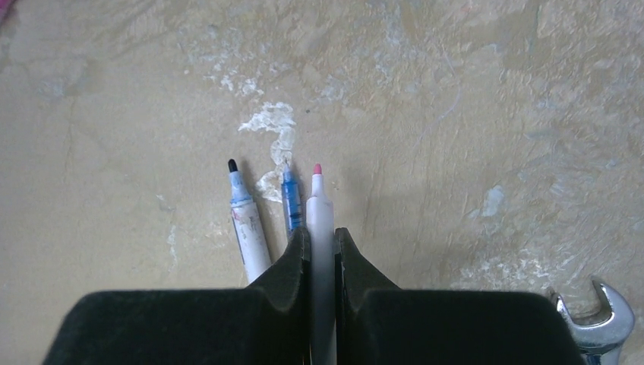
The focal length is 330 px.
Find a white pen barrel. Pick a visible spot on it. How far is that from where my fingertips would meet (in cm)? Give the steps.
Where the fingertips would meet: at (323, 245), depth: about 14.8 cm
White pen barrel: at (249, 231), depth: about 17.9 cm
Forward = object depth - fingertip depth = 17.9 - 14.8 = 3.1 cm
Right of the fingertips: about -4.1 cm
Down from the fingertips: about -0.2 cm
Distance = sqrt(forward^2 + right^2 + down^2) = sqrt(3.1^2 + (-4.1)^2 + (-0.2)^2) = 5.1 cm
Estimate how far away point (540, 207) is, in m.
0.159
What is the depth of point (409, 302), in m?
0.034
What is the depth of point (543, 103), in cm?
15.5
